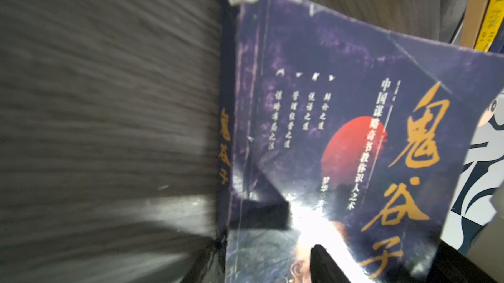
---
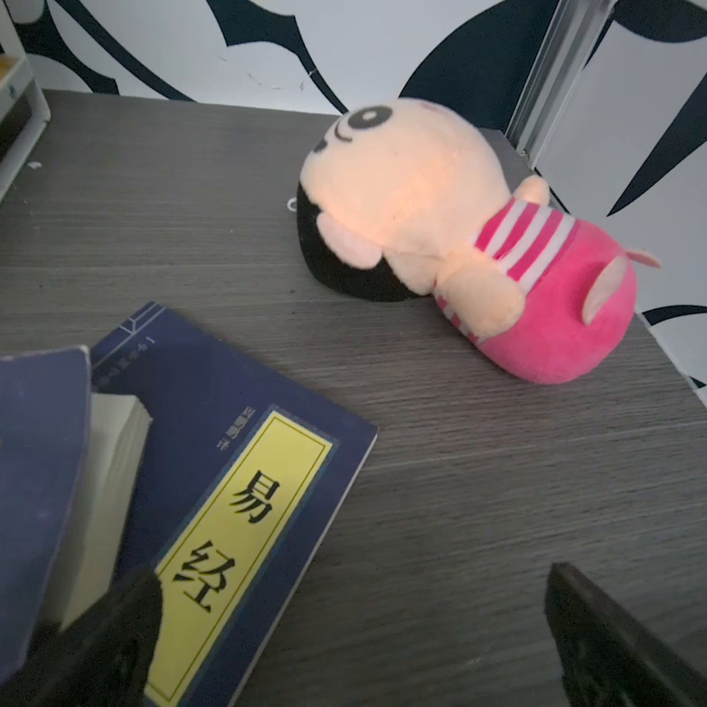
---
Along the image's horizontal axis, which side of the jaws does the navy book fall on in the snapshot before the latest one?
right
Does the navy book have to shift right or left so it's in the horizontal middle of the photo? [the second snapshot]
right
